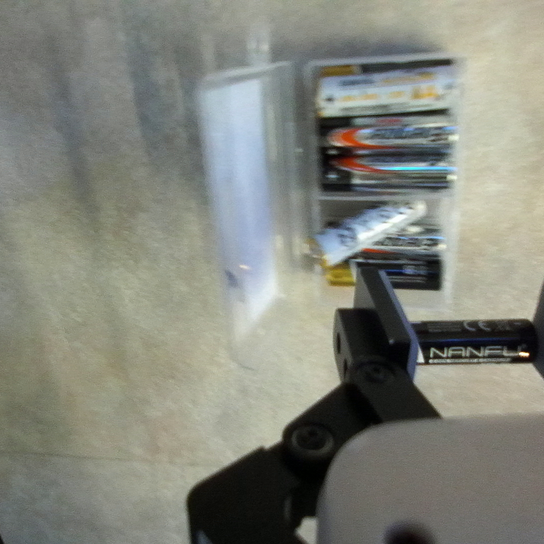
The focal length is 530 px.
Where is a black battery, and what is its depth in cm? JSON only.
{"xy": [477, 340], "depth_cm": 15.2}
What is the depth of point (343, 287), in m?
0.252
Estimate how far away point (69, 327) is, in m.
0.305
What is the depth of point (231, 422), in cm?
30.4
